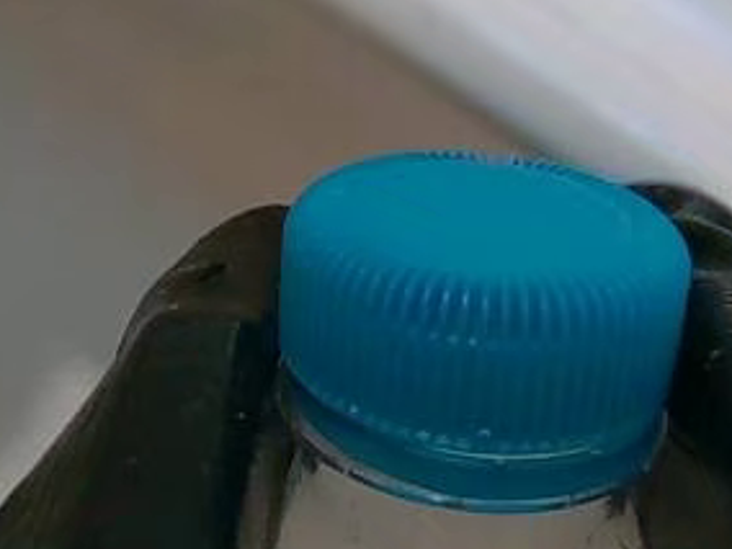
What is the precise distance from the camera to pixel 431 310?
67mm

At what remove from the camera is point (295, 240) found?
0.077 meters

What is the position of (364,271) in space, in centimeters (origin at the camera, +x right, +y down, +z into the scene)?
(0.0, 0.0, 7.0)

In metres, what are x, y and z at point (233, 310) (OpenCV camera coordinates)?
(-0.010, 0.003, 0.076)

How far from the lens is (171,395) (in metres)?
0.068

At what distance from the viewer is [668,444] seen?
75mm

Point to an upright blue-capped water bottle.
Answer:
(485,356)

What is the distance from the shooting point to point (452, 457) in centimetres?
6.9

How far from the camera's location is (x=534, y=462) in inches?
2.74

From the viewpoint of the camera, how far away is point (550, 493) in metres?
0.073

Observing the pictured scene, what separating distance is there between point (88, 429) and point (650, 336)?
0.037 metres

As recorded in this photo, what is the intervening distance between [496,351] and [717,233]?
31 mm

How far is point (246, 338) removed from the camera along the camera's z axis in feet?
0.240
